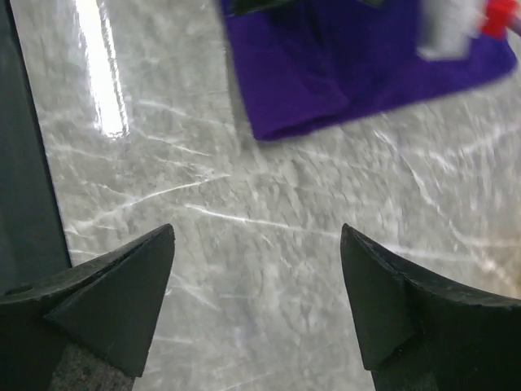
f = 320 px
| the small white tag located at 451,22 camera depth | 18.6 centimeters |
| fingertip-to-purple towel located at 321,63 distance | 21.3 centimeters |
| fingertip-to-small white tag located at 451,22 lateral offset | 11.3 centimeters right |
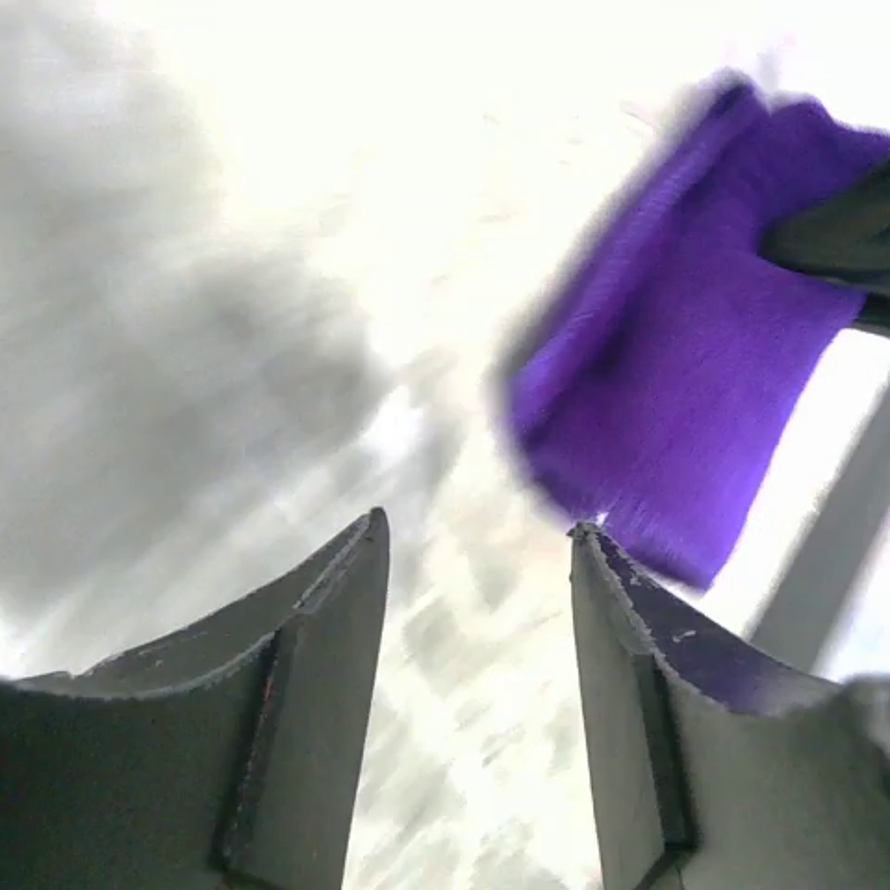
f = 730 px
| the purple towel located at 666,371 camera depth | 19.7 centimeters |
| fingertip-to-purple towel located at 666,371 lateral offset | 4.8 centimeters right |
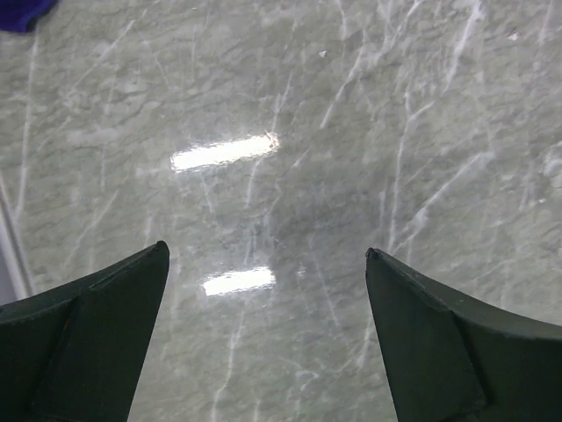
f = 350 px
| the purple towel located at 20,15 camera depth | 29.9 centimeters |
| fingertip-to-purple towel located at 20,15 lateral offset | 22.5 centimeters left |
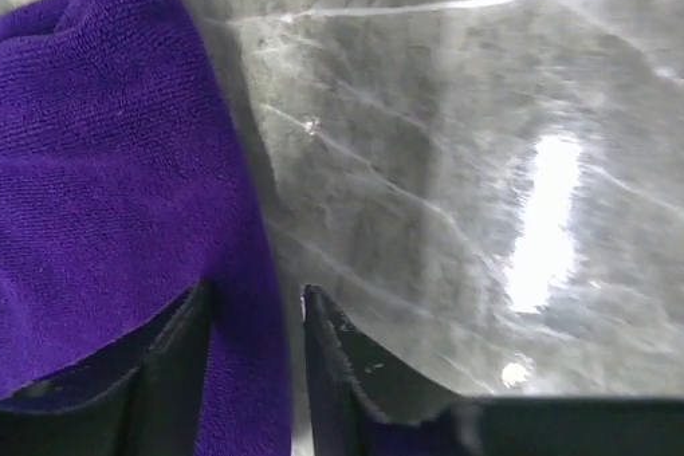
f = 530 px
| the purple towel located at 74,111 camera depth | 14.3 centimeters |
| fingertip-to-purple towel located at 74,111 lateral offset | 5.0 centimeters left |
